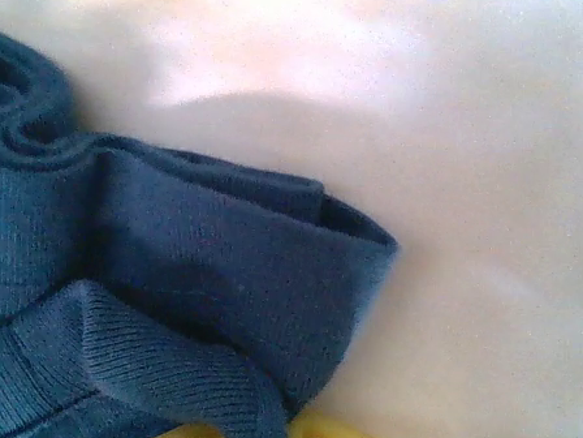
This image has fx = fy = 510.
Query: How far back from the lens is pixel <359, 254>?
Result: Roughly 2.8 inches.
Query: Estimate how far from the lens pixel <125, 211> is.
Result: The camera is 3.0 inches from pixel <125, 211>.
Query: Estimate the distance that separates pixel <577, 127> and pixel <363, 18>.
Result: Approximately 1.3 inches.
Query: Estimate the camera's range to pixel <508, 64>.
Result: Its depth is about 2.8 inches.
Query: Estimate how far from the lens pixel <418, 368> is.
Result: Its depth is about 3.3 inches.
